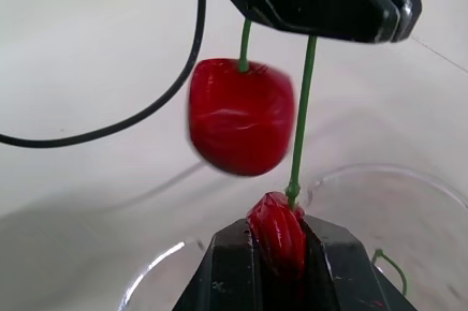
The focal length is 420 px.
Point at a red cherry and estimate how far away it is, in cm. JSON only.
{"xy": [240, 110], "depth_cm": 9.3}
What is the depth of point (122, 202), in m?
0.287
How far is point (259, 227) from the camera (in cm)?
8.5
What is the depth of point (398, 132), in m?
0.281
